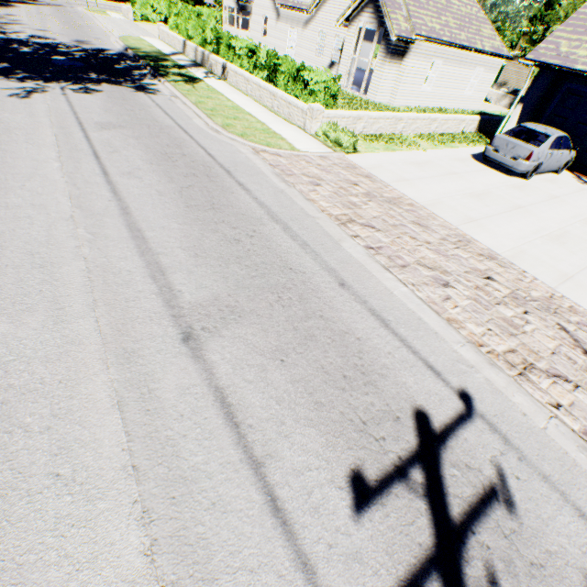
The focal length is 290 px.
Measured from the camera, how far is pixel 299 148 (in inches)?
380

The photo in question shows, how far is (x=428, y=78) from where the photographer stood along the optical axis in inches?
1019

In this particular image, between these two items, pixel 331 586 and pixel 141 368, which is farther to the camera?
pixel 141 368

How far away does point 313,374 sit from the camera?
3.75 meters

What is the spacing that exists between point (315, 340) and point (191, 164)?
19.8 feet

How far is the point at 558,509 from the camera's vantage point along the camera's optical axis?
308 centimetres

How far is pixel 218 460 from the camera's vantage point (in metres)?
2.89

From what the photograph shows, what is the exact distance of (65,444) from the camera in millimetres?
2783

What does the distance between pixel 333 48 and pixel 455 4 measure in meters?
7.83

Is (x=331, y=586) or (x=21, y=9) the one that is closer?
(x=331, y=586)

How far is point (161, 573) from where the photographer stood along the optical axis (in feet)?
7.48

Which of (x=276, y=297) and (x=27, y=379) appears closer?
(x=27, y=379)

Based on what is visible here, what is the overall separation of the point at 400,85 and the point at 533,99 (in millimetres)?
7192

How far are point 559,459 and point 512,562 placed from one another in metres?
1.46

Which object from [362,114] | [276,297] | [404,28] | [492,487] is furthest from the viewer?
[404,28]

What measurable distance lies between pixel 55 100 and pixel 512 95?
34.5 metres

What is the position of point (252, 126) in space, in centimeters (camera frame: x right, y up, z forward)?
(-146, 599, 1051)

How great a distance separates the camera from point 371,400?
11.9 ft

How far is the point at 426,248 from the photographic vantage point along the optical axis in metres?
6.41

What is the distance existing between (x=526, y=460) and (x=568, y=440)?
0.79 metres

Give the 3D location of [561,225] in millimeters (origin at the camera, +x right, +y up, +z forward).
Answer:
(8077, 2057, 8836)

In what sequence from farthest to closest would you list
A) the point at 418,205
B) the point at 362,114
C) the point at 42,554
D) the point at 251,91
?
the point at 251,91 → the point at 362,114 → the point at 418,205 → the point at 42,554

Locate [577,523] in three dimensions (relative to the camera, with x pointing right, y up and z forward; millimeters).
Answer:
(2915, -2359, 3014)
